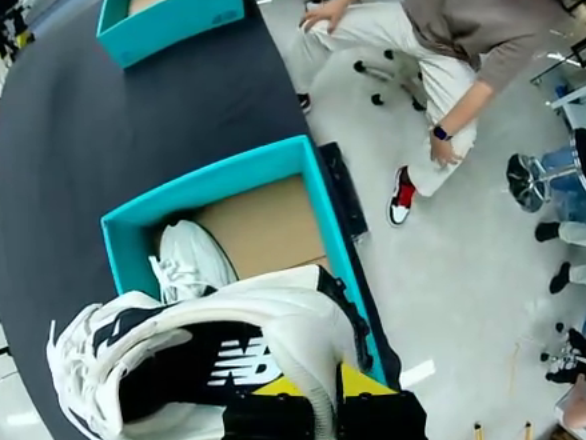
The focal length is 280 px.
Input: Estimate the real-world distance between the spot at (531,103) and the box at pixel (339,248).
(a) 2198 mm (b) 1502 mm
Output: a
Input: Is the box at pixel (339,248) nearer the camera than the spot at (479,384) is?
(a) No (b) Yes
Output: b
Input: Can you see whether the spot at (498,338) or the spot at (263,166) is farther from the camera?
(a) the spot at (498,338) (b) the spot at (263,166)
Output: a
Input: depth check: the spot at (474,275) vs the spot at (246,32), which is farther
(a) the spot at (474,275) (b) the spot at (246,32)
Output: a
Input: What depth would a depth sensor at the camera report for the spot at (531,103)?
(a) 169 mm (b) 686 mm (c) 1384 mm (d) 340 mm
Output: c
